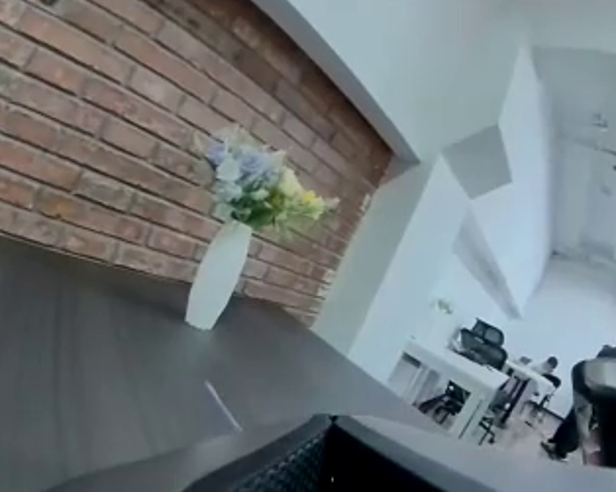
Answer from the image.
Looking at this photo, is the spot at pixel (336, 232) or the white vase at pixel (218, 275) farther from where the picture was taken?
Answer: The spot at pixel (336, 232)
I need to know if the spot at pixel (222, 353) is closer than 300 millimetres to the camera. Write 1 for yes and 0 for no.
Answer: 0
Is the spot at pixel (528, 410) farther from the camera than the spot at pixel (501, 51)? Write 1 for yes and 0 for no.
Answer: 1
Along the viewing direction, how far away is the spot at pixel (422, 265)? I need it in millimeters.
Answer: 1081 millimetres
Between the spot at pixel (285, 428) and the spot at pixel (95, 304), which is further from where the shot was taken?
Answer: The spot at pixel (95, 304)
